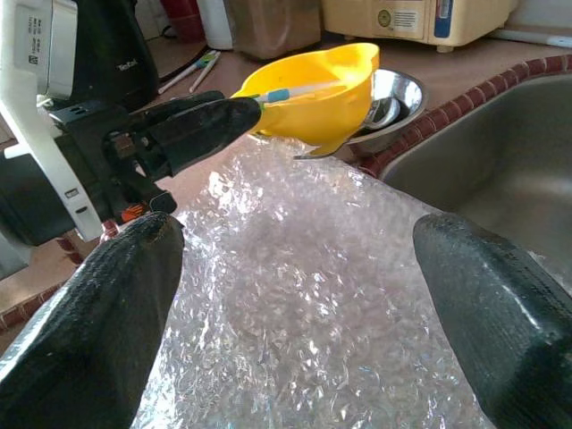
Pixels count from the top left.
Give me the depth of the point at 255,32.
[A] 99.3 centimeters
[B] 201.9 centimeters
[C] 410.8 centimeters
[D] 48.8 centimeters
-> D
what depth is the point at 558,48 at
[A] 56.8 centimeters
[B] 39.3 centimeters
[C] 27.1 centimeters
-> B
How far is the point at 256,172 from where the picture was taken?
[A] 39.1 centimeters
[B] 14.9 centimeters
[C] 24.1 centimeters
[D] 63.4 centimeters
-> C
Let me know how far beyond the point at 182,356 the point at 181,68 sits along the viewing direction.
[A] 126.3 centimeters
[B] 223.6 centimeters
[C] 71.3 centimeters
[D] 40.3 centimeters
-> D
Is the point at 373,302 at less than 6 centimeters from the camera?
[A] No
[B] Yes
-> A
